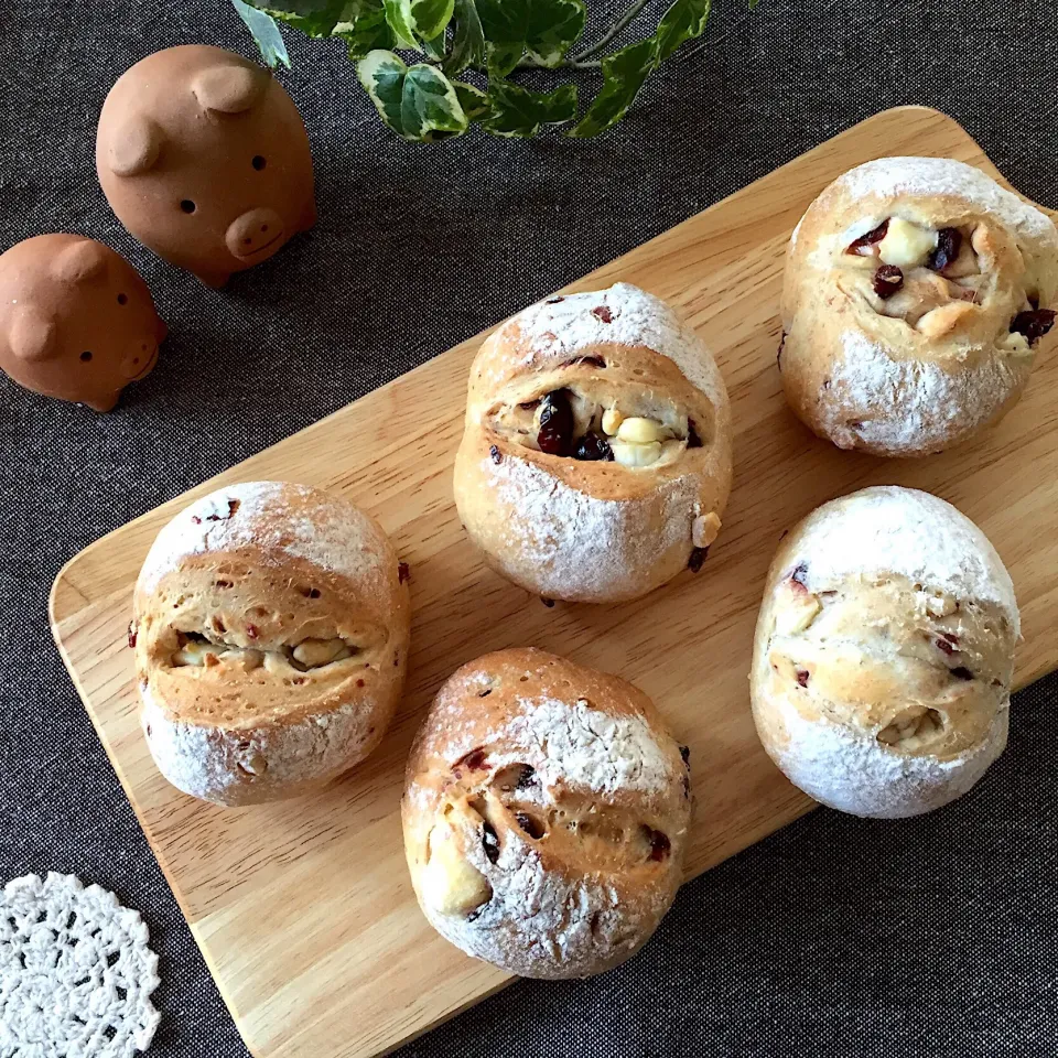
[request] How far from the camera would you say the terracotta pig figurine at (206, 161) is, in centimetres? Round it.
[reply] Maybe 41 cm.
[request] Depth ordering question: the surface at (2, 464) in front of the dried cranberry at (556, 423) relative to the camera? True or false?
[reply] False
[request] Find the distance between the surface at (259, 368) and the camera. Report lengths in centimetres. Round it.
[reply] Roughly 47 cm from the viewpoint.
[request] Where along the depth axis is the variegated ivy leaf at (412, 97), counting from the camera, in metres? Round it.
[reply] 0.37 m.
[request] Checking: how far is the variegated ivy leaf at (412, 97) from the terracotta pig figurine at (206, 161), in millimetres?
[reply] ~74 mm
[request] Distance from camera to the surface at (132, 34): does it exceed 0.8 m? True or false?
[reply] False
